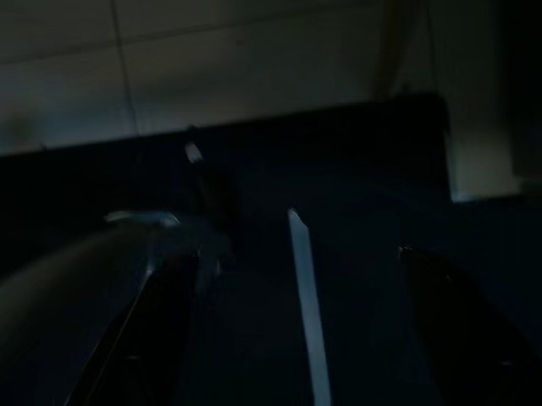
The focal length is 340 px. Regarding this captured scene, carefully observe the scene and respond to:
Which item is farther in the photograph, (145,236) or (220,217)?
(220,217)

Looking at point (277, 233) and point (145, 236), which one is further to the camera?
point (277, 233)

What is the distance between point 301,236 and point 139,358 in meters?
0.547

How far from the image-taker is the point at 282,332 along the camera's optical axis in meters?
0.608

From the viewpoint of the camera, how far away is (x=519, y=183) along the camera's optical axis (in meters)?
0.591

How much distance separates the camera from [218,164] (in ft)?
2.017

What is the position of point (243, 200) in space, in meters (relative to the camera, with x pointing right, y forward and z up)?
(-0.049, 0.610, -0.002)

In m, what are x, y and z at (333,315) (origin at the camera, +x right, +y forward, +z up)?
(0.109, 0.601, -0.206)

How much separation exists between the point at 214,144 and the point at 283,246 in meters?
0.221

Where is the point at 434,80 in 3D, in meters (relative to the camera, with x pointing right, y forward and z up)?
(0.290, 0.605, 0.210)

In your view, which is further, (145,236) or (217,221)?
(217,221)

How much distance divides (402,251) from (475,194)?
0.575 metres

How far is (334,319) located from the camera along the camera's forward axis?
60.1cm

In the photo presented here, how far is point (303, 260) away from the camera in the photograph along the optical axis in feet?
1.992

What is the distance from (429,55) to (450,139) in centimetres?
15.7

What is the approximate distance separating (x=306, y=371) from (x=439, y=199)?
38.3cm

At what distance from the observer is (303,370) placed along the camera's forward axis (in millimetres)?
606

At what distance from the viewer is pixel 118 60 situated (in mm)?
649

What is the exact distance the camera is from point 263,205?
60.9cm

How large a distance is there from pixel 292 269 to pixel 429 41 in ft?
1.559

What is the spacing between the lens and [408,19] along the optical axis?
40.7cm
